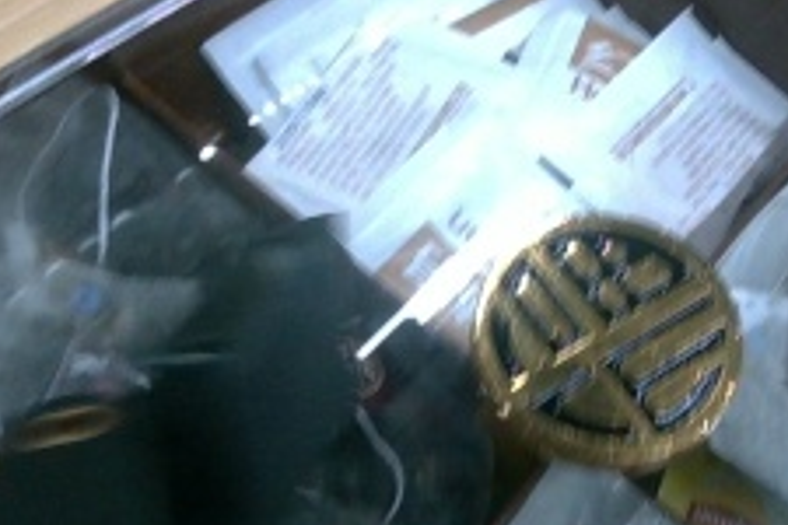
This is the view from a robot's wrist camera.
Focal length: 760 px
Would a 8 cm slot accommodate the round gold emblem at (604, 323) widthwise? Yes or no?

Yes

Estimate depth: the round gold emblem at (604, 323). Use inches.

Approximately 3.7 in

